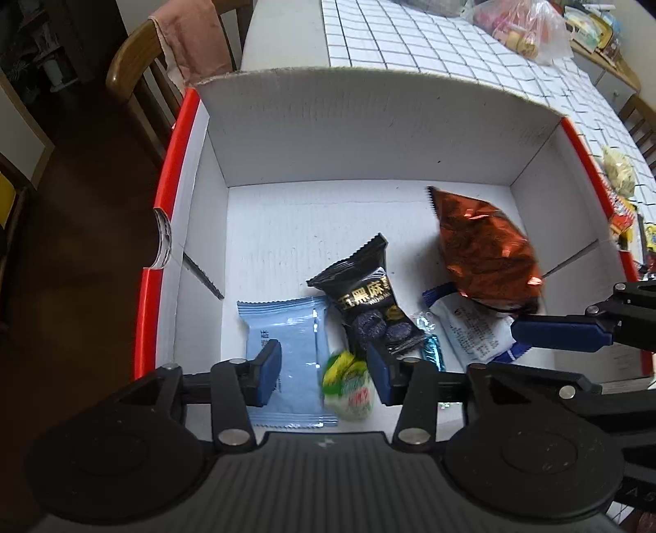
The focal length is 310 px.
**Compute the depth of the box at (369, 122) in camera coordinates. It may not be in the frame, in which case answer "N/A".**
roughly 0.19m

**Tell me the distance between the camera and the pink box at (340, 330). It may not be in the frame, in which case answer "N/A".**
N/A

**How far from the camera would you say the surface at (186, 45) is?**
roughly 0.45m

**depth from camera for the surface at (479, 87)**
roughly 0.16m

